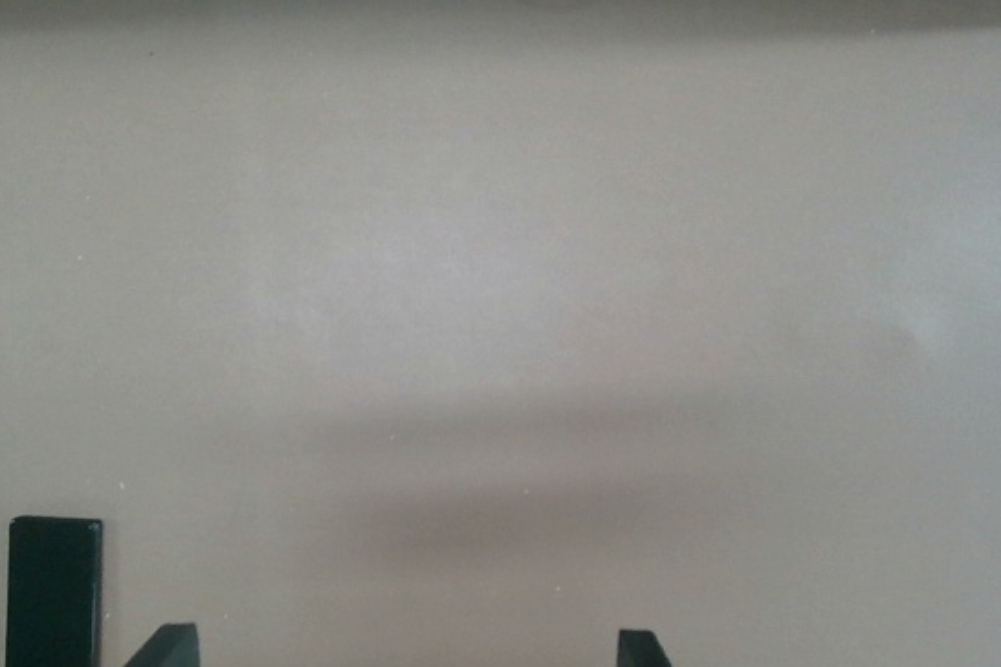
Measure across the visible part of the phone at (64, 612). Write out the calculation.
True size: about 7.6 cm
Endpoints: (8, 611), (100, 613)
Apparent size = sqrt((100 - 8)^2 + (613 - 611)^2) = 92 px
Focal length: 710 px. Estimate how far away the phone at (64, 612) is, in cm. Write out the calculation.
Distance = focal length * true size / apparent size = 710 * 7.6 / 92 = 58.7 cm
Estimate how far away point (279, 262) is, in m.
0.566
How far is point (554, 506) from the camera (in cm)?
58.4
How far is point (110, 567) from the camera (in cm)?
58.1
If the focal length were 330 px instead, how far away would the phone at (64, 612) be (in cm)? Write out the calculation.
Distance = focal length * true size / apparent size = 330 * 7.6 / 92 = 27.3 cm
